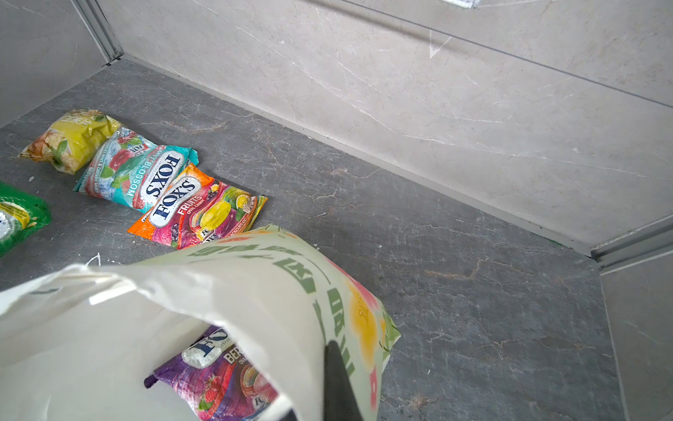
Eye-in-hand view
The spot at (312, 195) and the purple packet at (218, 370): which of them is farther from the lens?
spot at (312, 195)
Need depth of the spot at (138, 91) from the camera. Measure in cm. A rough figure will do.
52
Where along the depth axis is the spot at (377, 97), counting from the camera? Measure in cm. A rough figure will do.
43
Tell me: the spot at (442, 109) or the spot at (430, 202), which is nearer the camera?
spot at (442, 109)
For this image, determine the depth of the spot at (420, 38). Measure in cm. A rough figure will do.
34
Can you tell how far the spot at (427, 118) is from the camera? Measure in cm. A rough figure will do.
42
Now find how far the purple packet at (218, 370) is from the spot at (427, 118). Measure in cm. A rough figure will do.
44
